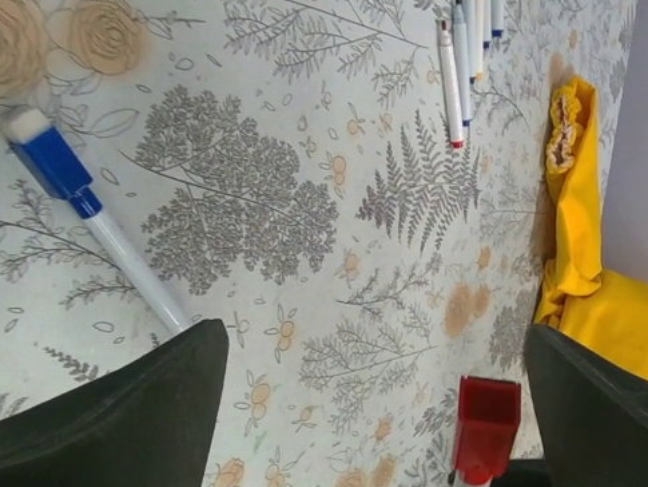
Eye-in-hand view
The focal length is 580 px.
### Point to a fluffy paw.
No fluffy paw in view

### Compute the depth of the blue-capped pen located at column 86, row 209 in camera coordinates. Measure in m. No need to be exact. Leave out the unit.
0.22

